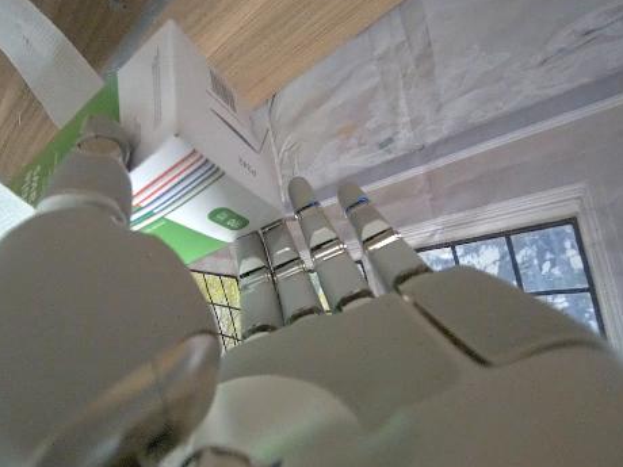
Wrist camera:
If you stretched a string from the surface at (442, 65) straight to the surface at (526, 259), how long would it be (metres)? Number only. 0.232
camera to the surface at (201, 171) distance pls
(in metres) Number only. 0.104
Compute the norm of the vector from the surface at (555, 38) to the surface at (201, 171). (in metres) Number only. 0.411
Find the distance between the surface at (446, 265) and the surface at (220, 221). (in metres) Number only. 0.359
